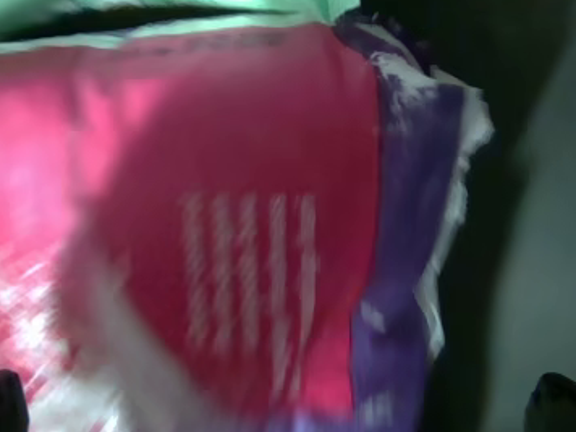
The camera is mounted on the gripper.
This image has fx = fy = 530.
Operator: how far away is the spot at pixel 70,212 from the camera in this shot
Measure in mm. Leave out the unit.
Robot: 81
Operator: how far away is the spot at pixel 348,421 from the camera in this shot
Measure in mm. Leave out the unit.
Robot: 91
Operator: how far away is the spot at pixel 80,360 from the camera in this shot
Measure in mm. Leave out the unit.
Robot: 92
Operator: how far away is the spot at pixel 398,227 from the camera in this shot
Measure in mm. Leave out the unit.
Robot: 79
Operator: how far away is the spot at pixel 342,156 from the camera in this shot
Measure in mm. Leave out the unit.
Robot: 74
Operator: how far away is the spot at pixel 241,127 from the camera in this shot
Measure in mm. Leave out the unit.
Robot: 75
